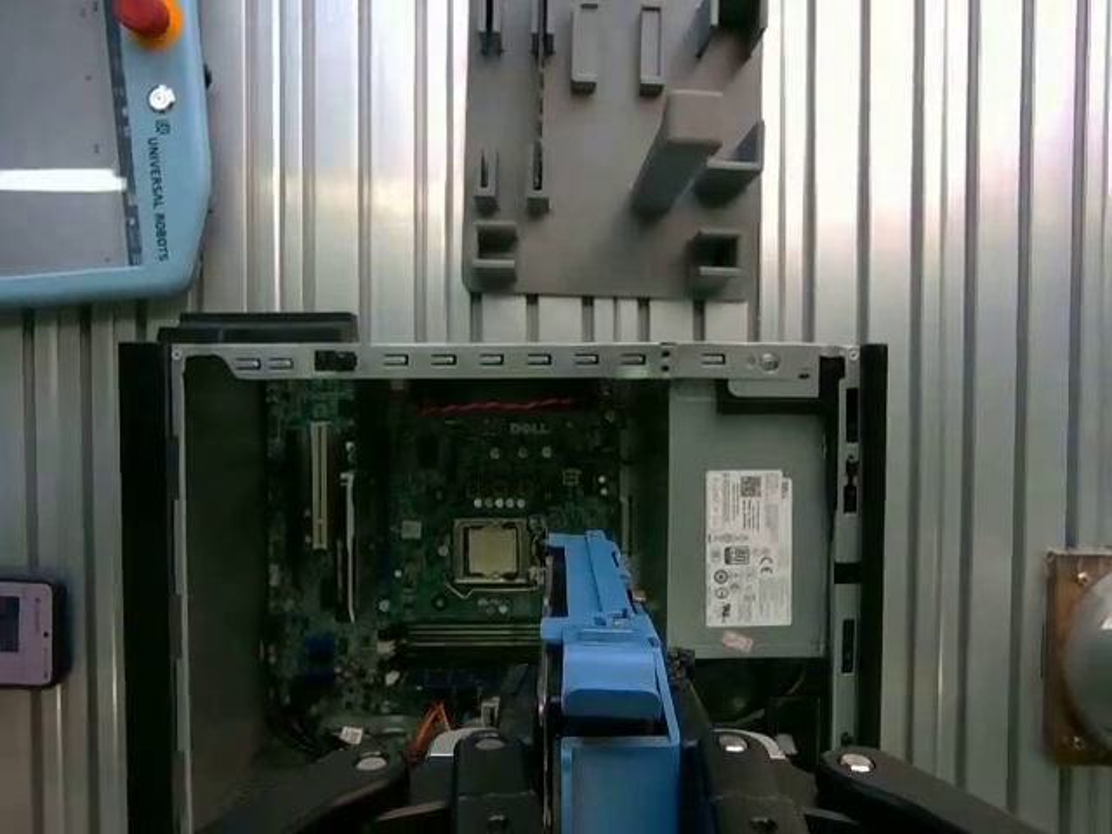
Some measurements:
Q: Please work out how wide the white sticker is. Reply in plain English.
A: A grasp on the white sticker requires a jaw opening of about 43 mm.
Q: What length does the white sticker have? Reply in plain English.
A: The physical length of the white sticker comes to roughly 78 mm.
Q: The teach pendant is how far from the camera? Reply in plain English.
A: The teach pendant has a depth from the camera of 446 mm.
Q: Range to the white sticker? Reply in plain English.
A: The white sticker has a depth from the camera of 338 mm.
